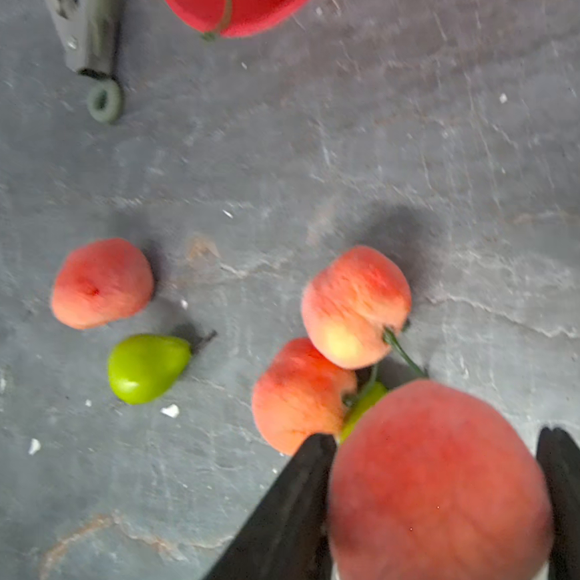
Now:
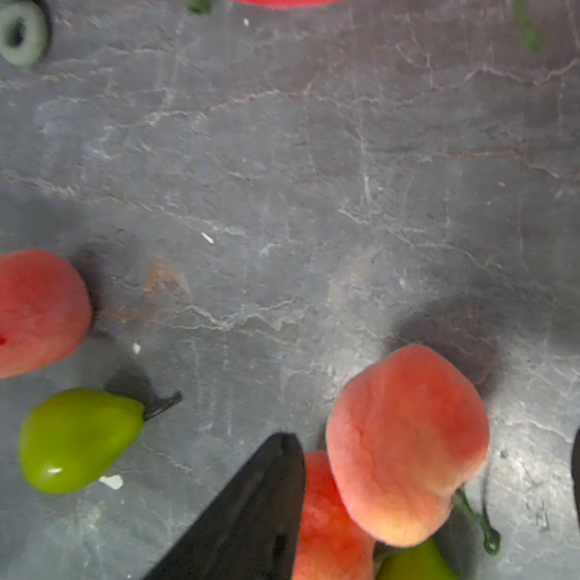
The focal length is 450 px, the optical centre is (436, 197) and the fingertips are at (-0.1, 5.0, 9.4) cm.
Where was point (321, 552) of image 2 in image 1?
[300, 380]
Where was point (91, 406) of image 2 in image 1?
[155, 340]
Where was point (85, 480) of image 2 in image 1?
[152, 394]
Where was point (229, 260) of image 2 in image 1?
[242, 226]
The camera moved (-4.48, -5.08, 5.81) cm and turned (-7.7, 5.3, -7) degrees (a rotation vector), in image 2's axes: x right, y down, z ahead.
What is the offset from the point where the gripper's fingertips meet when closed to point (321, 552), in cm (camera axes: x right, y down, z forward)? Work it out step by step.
Same point in image 1: (300, 380)
Lens distortion: small
With the camera's turn undone = (300, 380) rotated by (7.7, -5.3, 7) degrees = (242, 298)
Disparity in y = 298 - 552 = -254 px
Pixels from centre = 298 - 197 = 101 px
Depth = (focal length * move down - pixels from centre * move ahead) / disparity = (450 * (-5.08) - 101 * 5.81) / (-254) = (-2286 - 586.81) / (-254) = -2872.81 / (-254) = 11.3 cm
Right of the camera ~ -2.9 cm
Down from the camera ~ 8.4 cm
Offset = (right, down, depth) - fingertips = (-2.9, 8.4, 11.3) - (-0.1, 5.0, 9.4) = (-2.8, 3.4, 1.9) cm
Between the fingers? no
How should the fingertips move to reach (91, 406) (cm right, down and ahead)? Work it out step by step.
Same point in image 1: (155, 340)
Lens distortion: small
With the camera's turn undone = (155, 340) rotated by (7.7, -5.3, 7) degrees = (90, 244)
Disparity in y = 244 - 406 = -162 px
Pixels from centre = 244 - 197 = 47 px
Depth = (focal length * move down - pixels from centre * move ahead) / disparity = (450 * (-5.08) - 47 * 5.81) / (-162) = (-2286 - 273.07) / (-162) = -2559.07 / (-162) = 15.8 cm
Right of the camera ~ -12.1 cm
Down from the camera ~ 6.9 cm
Offset = (right, down, depth) - fingertips = (-12.1, 6.9, 15.8) - (-0.1, 5.0, 9.4) = (-12.0, 1.9, 6.4) cm
Between the fingers? no
